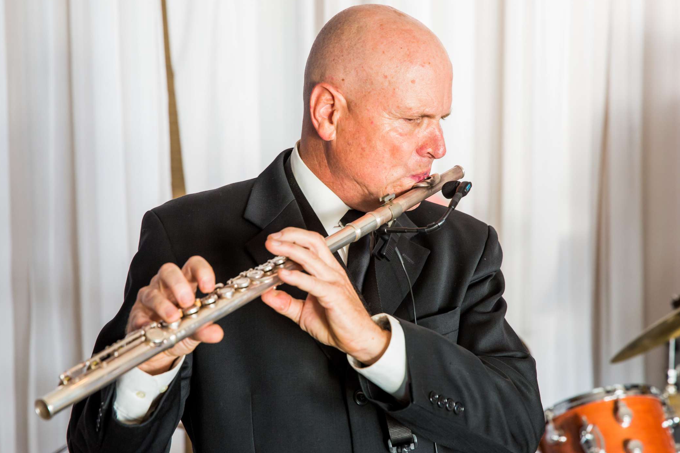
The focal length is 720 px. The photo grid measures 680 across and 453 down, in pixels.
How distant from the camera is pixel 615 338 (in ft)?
11.4

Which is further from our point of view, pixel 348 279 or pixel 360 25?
pixel 360 25

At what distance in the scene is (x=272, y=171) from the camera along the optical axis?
1613 millimetres

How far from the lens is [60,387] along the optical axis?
3.36 ft

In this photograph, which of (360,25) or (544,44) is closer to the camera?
(360,25)

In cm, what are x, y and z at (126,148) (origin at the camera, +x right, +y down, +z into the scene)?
(-82, -30, 272)

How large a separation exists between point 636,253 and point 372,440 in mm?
2447

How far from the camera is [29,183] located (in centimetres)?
270

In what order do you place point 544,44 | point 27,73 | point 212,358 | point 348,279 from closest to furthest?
1. point 348,279
2. point 212,358
3. point 27,73
4. point 544,44

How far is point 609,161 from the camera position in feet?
11.2

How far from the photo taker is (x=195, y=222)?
1550 mm

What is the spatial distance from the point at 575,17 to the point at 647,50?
444 mm

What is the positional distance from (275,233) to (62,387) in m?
0.39

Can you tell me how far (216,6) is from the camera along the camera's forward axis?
2.72m

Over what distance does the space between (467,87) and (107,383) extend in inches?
94.5

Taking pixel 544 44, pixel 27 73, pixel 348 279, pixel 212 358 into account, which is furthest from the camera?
pixel 544 44

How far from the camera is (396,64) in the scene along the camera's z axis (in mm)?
1467

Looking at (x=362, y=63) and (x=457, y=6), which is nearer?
(x=362, y=63)

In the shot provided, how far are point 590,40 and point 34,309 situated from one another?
105 inches

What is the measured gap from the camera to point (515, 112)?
3.20 metres

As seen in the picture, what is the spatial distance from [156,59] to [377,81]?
1504 mm

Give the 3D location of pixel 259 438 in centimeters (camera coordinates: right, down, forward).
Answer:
(-16, 42, 143)

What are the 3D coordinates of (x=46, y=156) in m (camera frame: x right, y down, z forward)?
(-1.11, -0.26, 2.69)
